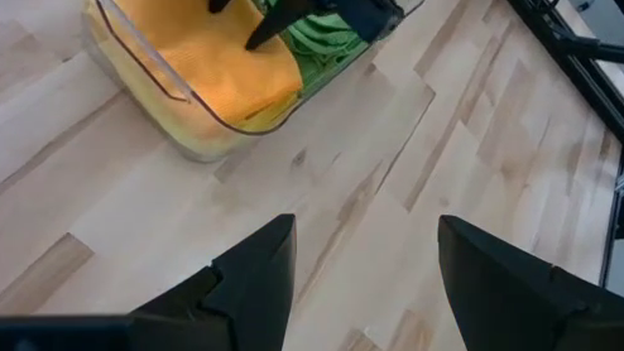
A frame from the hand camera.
the green towel at (325, 44) less than 100 millimeters from the end effector fingertips
(yes/no)
No
the yellow towel at (244, 81) less than 100 millimeters from the end effector fingertips
(yes/no)
No
